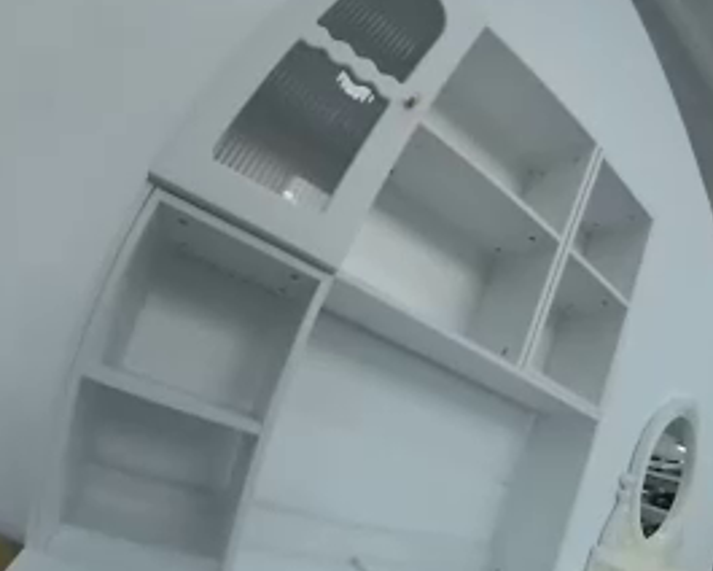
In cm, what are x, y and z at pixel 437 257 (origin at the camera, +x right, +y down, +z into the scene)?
(18.7, -7.2, 100.8)

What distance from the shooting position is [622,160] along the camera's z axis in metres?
1.316

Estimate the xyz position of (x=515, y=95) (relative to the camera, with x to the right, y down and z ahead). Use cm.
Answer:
(33.6, -47.5, 95.8)

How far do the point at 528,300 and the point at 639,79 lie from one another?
1313 mm

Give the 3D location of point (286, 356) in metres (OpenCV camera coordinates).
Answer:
(-0.106, 0.102, 0.646)

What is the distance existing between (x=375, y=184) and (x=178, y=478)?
24.48 inches

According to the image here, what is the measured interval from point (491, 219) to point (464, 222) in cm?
8.4

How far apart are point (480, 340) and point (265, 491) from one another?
568 mm

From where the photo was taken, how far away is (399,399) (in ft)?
3.033

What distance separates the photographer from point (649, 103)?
1449 millimetres

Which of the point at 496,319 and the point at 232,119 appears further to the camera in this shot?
the point at 496,319

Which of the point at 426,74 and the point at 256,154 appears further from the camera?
the point at 426,74

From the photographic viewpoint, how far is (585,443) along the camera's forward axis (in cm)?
81.8

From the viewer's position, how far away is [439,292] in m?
0.997

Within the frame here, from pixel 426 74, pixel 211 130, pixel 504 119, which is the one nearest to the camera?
pixel 211 130

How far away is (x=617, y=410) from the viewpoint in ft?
3.812

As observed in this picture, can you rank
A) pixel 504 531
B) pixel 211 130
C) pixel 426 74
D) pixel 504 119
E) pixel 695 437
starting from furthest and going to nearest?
pixel 695 437 > pixel 504 119 > pixel 504 531 > pixel 426 74 > pixel 211 130

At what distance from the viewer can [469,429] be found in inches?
38.04

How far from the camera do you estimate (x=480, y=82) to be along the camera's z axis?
0.978 metres

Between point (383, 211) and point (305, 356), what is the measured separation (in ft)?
1.186

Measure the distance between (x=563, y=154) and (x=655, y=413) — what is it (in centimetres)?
106.9

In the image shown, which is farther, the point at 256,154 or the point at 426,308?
the point at 426,308

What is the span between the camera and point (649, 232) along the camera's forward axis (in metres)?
0.968
